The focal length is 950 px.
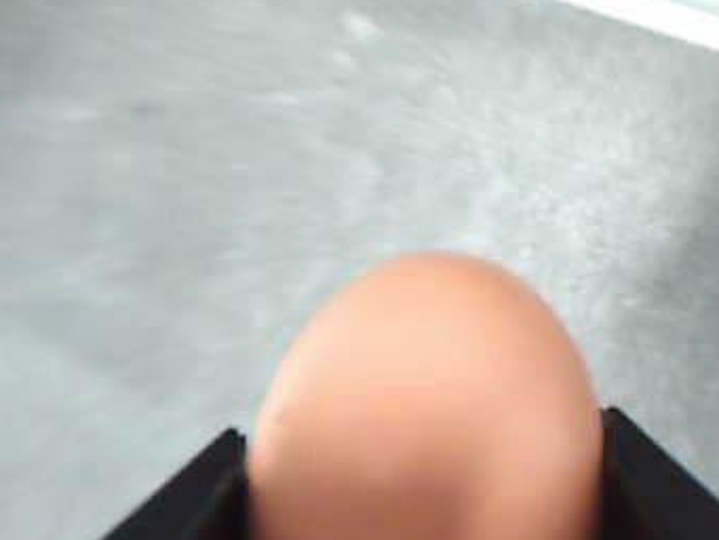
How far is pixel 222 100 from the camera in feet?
0.928

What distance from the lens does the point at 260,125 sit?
27.8 centimetres

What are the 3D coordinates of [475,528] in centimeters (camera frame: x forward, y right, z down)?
(9.5, 1.1, 2.5)

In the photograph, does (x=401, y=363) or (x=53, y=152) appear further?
(x=53, y=152)

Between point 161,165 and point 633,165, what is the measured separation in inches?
5.37

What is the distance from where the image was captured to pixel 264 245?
0.889ft

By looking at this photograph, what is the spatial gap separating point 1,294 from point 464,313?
21.9 cm

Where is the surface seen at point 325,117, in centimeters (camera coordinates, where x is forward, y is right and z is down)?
(27.3, -1.0, -4.4)

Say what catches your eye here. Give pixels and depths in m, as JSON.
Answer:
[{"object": "egg", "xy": [426, 479], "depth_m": 0.095}]

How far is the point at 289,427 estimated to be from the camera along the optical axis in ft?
0.339

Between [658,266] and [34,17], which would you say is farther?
[34,17]

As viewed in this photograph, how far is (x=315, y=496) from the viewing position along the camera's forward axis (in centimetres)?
9.9

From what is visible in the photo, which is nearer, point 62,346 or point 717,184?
point 717,184

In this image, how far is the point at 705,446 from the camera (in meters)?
0.230

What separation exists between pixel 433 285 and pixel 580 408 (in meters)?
0.021

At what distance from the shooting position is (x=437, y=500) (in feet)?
0.311

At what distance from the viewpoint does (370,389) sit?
3.94 inches

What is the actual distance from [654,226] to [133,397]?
0.150m
